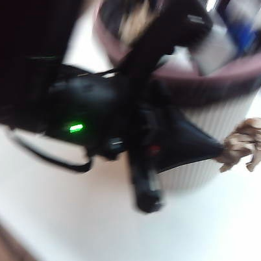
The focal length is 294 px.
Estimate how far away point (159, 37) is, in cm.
20.5
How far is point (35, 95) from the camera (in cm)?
17.8
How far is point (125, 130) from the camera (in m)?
0.219
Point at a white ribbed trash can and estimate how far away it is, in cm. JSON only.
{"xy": [216, 110], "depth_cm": 34.6}
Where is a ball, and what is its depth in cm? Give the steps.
Position in the image: (254, 141)
Edges: (237, 126), (258, 164)
Apparent size = sqrt((258 - 237)^2 + (164 - 126)^2) = 43 px
Actual size ≈ 4.0 cm
Depth = focal length * actual size / apparent size = 294 * 4.0 / 43 = 27.3 cm
